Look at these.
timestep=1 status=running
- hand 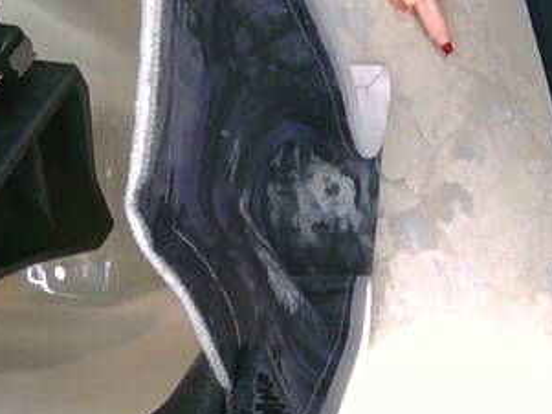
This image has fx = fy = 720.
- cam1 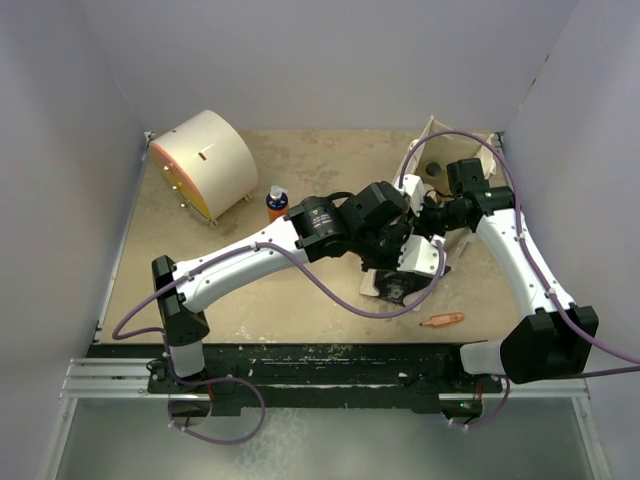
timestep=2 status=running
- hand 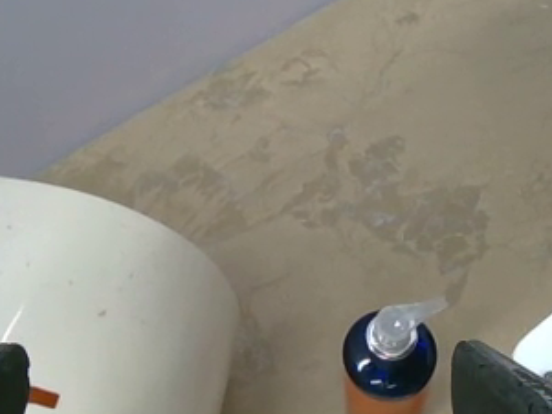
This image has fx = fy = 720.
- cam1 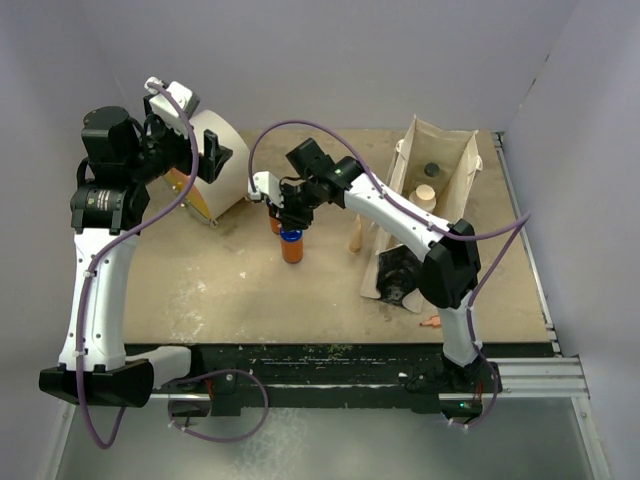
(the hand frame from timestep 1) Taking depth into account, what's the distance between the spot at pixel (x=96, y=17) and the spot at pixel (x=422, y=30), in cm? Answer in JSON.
{"estimate_cm": 19.0}
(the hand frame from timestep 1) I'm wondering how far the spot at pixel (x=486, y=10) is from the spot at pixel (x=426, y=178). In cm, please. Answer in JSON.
{"estimate_cm": 9.3}
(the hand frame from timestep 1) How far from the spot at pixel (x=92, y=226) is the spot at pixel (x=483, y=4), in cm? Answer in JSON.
{"estimate_cm": 24.6}
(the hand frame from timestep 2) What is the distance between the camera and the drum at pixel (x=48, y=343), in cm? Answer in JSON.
{"estimate_cm": 33.0}
